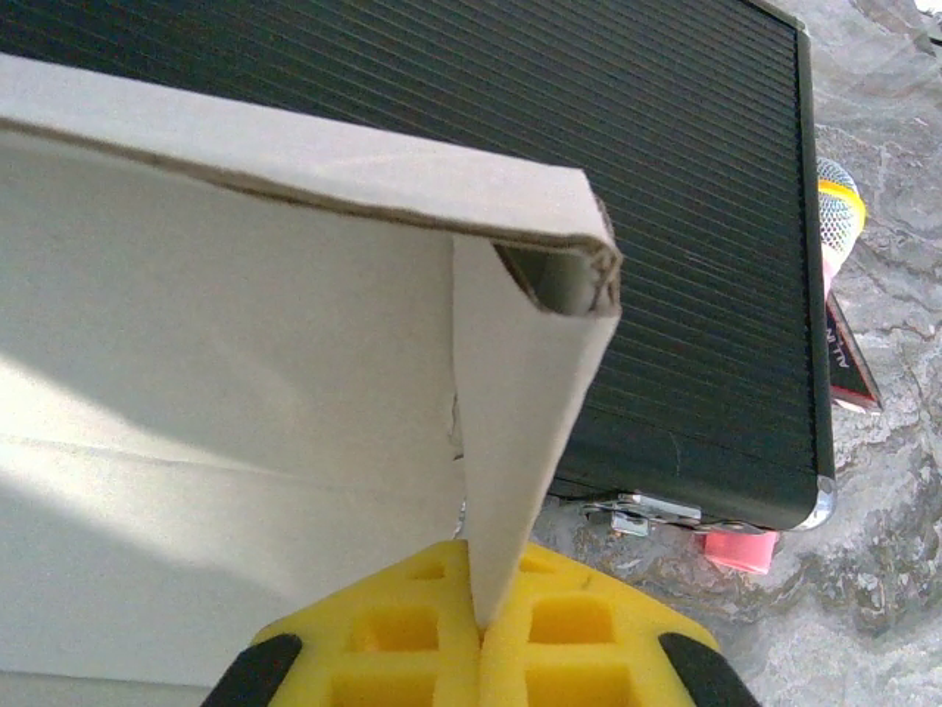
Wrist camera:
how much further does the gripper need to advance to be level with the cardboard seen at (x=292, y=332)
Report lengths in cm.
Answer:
4.0
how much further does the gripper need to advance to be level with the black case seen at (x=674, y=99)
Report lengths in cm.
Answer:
13.7
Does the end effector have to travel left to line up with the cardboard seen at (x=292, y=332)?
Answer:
yes
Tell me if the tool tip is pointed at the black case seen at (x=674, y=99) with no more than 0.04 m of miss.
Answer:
no
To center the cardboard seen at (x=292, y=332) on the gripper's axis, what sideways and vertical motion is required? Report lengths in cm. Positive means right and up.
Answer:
[-3.8, 2.5]
